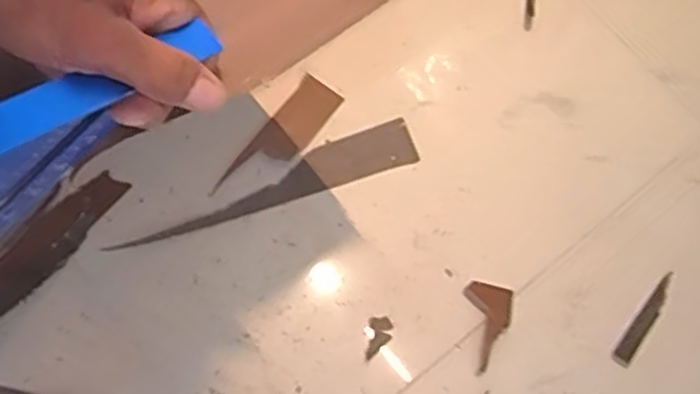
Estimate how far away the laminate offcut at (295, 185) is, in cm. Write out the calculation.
Endpoints: (100, 248), (414, 143)
True span ≈ 33.7 cm
Span in pixels = √((414 - 100)² + (248 - 143)²) = 331 px
Focal length ≈ 740 px
Distance = focal length × true span / span in pixels = 740 × 33.7 / 331 = 75.3 cm
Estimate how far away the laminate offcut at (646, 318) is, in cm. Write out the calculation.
Endpoints: (672, 271), (617, 363)
True span ≈ 10.5 cm
Span in pixels = √((672 - 617)² + (363 - 271)²) = 107 px
Distance = focal length × true span / span in pixels = 740 × 10.5 / 107 = 72.6 cm
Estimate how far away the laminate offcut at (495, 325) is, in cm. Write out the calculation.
Endpoints: (471, 281), (486, 369)
True span ≈ 8.7 cm
Span in pixels = √((486 - 471)² + (369 - 281)²) = 89 px
Distance = focal length × true span / span in pixels = 740 × 8.7 / 89 = 72.3 cm
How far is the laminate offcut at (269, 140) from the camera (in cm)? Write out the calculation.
Endpoints: (310, 74), (210, 195)
True span ≈ 16.1 cm
Span in pixels = √((310 - 210)² + (195 - 74)²) = 157 px
Distance = focal length × true span / span in pixels = 740 × 16.1 / 157 = 75.9 cm
